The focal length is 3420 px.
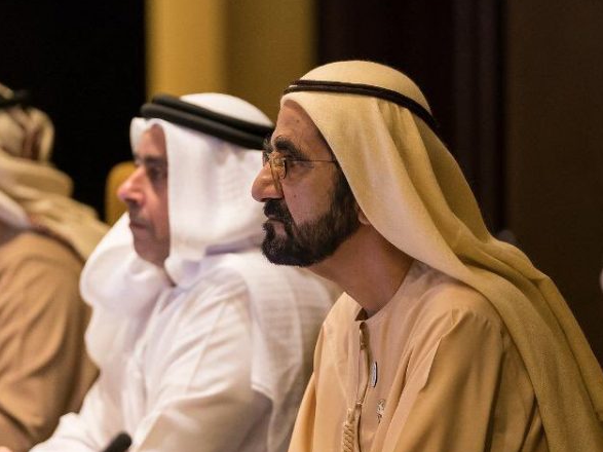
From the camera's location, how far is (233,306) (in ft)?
25.1

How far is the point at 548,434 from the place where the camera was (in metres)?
5.48

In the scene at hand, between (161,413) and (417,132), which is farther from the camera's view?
(161,413)

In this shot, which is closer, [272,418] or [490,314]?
[490,314]

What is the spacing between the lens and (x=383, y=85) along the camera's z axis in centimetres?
598

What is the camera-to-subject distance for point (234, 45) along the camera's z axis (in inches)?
462

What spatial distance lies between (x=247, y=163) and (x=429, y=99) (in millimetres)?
2913

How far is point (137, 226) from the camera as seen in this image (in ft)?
27.0

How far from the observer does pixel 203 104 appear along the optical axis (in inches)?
321

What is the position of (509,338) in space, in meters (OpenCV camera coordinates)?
(0.34, 0.18, 5.57)

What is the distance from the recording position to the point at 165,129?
8195 millimetres

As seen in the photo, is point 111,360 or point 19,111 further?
point 19,111

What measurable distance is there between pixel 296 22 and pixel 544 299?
6.10 meters

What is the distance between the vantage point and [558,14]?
9.03 metres

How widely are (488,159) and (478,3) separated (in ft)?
1.71

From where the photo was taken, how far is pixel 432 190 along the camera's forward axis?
578cm

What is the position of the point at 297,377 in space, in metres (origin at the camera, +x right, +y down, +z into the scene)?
(-0.01, 0.32, 7.32)

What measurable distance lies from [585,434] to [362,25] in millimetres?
6064

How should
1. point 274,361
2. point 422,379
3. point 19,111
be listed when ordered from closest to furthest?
point 422,379 < point 274,361 < point 19,111

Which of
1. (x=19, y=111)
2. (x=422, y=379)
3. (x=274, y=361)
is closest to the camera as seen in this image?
(x=422, y=379)

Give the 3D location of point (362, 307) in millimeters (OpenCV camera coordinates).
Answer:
(109, 147, 6164)

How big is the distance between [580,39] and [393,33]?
271 cm

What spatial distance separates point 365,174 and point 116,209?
453 cm
